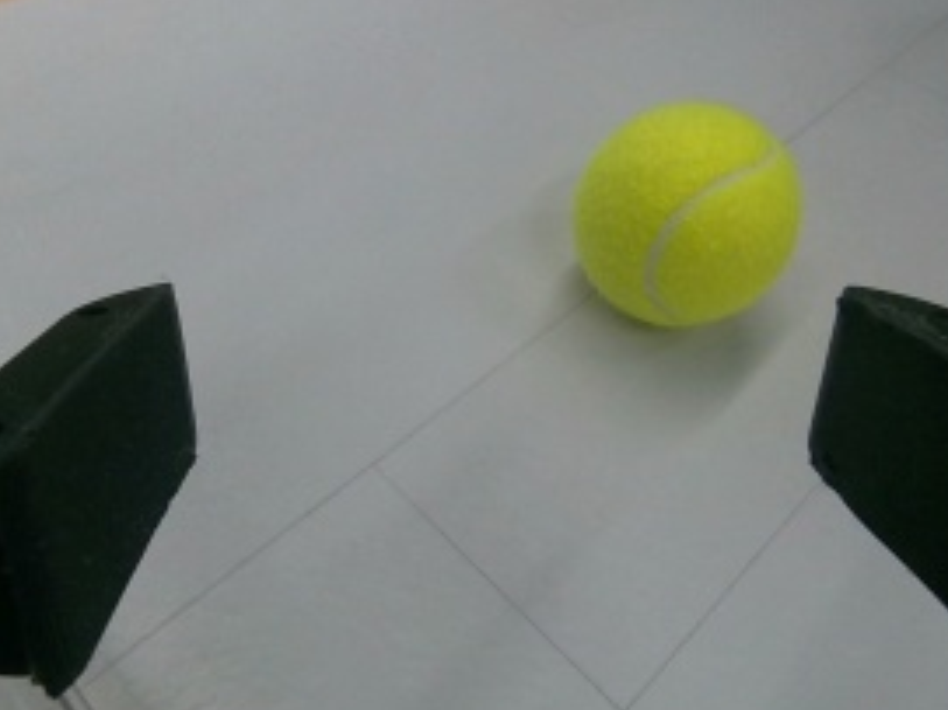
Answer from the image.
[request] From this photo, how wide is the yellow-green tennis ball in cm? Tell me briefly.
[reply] Width-wise, the yellow-green tennis ball comes in at 6.2 centimetres.
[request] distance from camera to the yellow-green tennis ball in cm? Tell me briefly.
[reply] The camera sees the yellow-green tennis ball at a depth of 20.3 centimetres.
